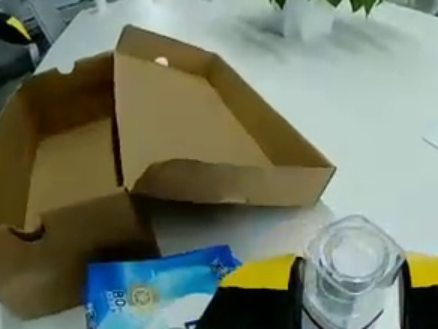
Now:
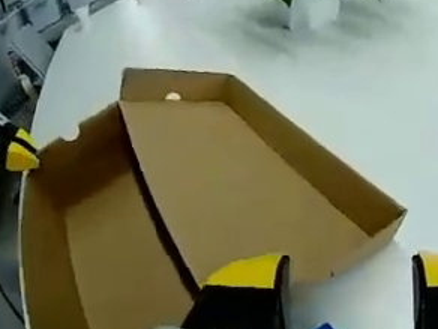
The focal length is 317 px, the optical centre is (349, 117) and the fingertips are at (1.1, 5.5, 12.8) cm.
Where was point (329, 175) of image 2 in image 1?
[281, 138]
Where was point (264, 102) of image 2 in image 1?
[239, 79]
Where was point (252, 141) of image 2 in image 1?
[222, 114]
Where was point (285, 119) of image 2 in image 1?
[254, 92]
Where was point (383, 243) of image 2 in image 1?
[310, 199]
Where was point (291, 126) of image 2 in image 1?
[257, 99]
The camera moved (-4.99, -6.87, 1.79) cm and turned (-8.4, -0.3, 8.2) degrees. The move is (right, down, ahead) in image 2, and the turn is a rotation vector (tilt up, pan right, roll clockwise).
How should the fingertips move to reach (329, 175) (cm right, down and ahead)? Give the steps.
Same point in image 1: (281, 138)
Lens distortion: small
Without the rotation = (281, 138) rotated by (8.4, 0.3, -8.2) degrees = (283, 101)
Shift in y = 101 - 175 = -74 px
Pixels from centre = 101 - 117 = -16 px
Depth = (focal length * move down - pixels from centre * move ahead) / shift = (317 * (-6.87) - (-16) * 1.79) / (-74) = (-2177.79 - (-28.64)) / (-74) = -2149.15 / (-74) = 29.0 cm
Right of the camera = (x - centre x) * depth / focal length = (329 - 349) * 29.0 / 317 = -1.8 cm
Down from the camera = (y - centre y) * depth / focal length = (175 - 117) * 29.0 / 317 = 5.3 cm
Offset = (right, down, depth) - fingertips = (-1.8, 5.3, 29.0) - (1.1, 5.5, 12.8) = (-2.9, -0.2, 16.2) cm
Would closing now pinch that exact spot? no
